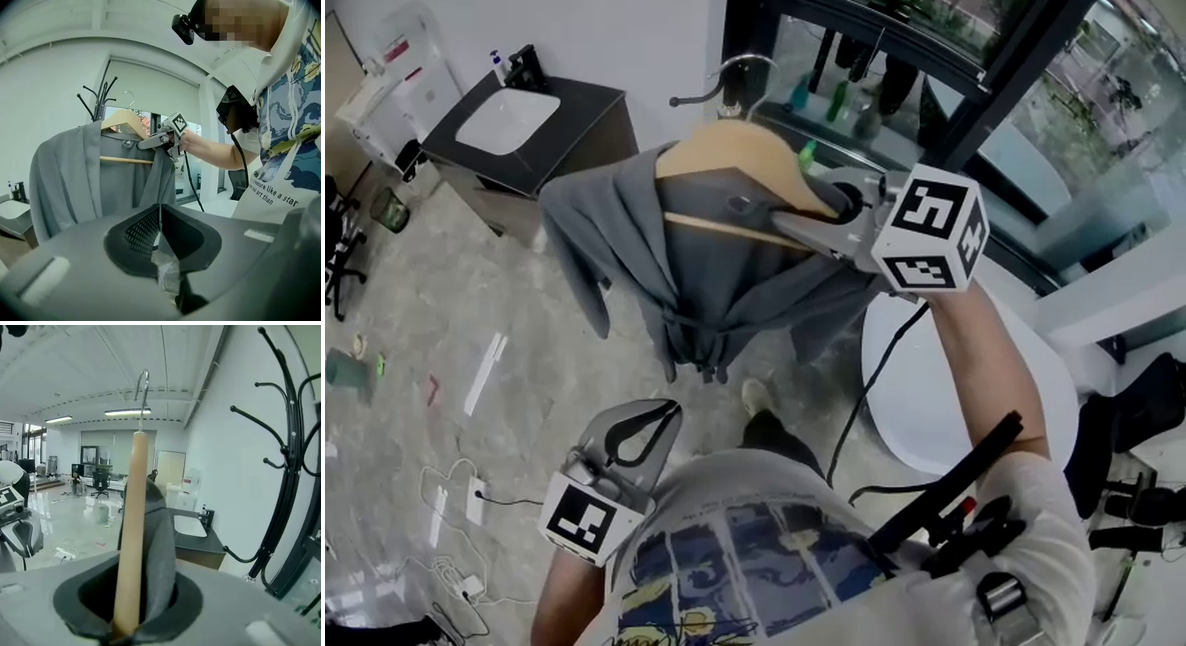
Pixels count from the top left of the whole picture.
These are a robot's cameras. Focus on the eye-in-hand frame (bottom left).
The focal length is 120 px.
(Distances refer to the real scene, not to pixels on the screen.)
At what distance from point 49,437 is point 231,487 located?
21.641 feet

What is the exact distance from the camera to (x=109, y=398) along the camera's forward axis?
7.820 feet

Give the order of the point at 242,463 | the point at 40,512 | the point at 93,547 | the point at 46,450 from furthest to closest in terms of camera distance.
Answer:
the point at 46,450, the point at 40,512, the point at 93,547, the point at 242,463

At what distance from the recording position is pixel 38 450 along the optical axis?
11.999ft

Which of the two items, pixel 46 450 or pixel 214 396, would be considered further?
pixel 46 450

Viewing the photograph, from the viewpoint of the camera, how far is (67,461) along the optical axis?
13.492 feet

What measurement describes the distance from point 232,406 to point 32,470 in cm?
468.1

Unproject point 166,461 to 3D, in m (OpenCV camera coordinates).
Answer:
(0.187, -0.733, 3.845)

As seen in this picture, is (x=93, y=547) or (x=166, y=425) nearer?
(x=93, y=547)

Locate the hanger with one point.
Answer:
[132, 525]

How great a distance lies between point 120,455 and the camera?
4262 millimetres

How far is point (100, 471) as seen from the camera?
327.2 cm

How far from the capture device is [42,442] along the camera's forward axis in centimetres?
366.4

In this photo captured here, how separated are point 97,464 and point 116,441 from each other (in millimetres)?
1202

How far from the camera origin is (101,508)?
7.356 ft

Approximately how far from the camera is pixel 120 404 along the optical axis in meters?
2.739

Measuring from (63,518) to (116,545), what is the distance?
4.480 feet

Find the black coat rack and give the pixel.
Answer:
(289, 461)

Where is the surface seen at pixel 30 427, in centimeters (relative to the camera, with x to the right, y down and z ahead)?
(-570.5, -280.2, 329.4)
